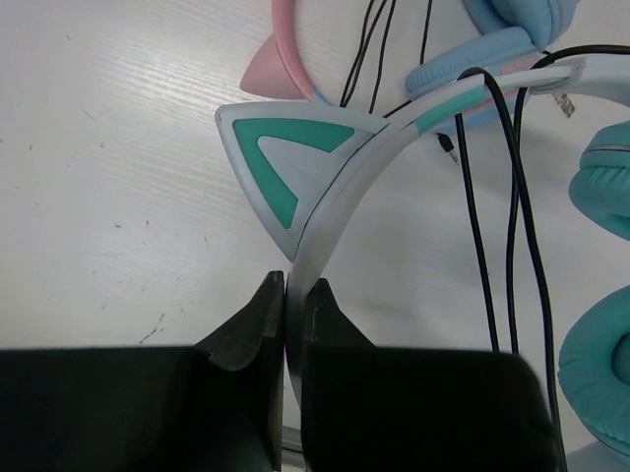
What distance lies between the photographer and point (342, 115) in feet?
0.375

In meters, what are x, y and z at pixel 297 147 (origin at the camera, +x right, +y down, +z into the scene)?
(-0.005, -0.028, 0.118)

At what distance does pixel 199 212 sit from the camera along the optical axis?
13.14 inches

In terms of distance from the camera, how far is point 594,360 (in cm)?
15.7

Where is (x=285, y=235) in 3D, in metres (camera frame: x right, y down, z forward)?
(-0.009, -0.001, 0.126)

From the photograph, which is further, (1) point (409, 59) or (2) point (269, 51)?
(1) point (409, 59)

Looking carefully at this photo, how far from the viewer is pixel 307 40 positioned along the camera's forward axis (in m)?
0.298

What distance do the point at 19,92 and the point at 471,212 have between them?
15.07 inches

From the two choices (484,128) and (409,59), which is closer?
(409,59)

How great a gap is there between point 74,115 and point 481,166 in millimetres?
341

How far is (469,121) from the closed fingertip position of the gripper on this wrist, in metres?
0.192

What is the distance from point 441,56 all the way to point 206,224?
22.4 centimetres

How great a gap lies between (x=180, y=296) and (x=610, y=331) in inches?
12.41

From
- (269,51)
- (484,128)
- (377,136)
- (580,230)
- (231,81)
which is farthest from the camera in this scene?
(580,230)

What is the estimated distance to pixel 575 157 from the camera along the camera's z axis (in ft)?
1.113

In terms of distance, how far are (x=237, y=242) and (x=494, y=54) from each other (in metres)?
0.240

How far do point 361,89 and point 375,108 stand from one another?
1.9 centimetres

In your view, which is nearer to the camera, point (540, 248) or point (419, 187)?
point (419, 187)

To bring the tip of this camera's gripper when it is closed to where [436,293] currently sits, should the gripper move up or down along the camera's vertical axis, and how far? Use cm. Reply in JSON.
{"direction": "down", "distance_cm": 3.5}

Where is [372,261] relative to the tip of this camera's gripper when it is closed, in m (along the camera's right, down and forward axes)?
(0.059, 0.003, 0.206)

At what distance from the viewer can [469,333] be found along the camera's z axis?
383 millimetres

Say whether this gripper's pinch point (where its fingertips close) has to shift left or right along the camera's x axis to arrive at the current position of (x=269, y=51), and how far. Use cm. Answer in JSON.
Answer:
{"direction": "left", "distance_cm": 2.8}

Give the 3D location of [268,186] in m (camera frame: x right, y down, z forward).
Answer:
(-0.015, -0.017, 0.121)

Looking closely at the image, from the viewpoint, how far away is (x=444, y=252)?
357 millimetres

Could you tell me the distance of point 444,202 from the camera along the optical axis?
34.4cm

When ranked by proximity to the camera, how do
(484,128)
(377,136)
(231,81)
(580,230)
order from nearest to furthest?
1. (377,136)
2. (231,81)
3. (484,128)
4. (580,230)

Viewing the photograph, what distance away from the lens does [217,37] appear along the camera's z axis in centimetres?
29.6
